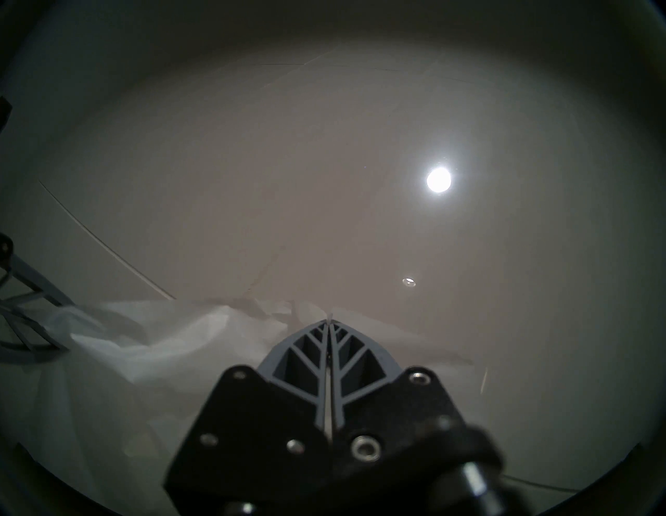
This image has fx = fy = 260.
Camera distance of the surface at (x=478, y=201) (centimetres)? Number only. 24.6
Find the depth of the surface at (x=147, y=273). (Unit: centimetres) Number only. 23.2
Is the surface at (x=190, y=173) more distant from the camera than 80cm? No.
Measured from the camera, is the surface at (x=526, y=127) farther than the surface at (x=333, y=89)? No.
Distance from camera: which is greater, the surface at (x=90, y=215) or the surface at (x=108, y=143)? surface at (x=108, y=143)
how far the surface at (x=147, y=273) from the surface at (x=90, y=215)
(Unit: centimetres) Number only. 19.1
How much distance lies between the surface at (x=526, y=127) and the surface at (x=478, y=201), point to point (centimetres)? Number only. 22.1
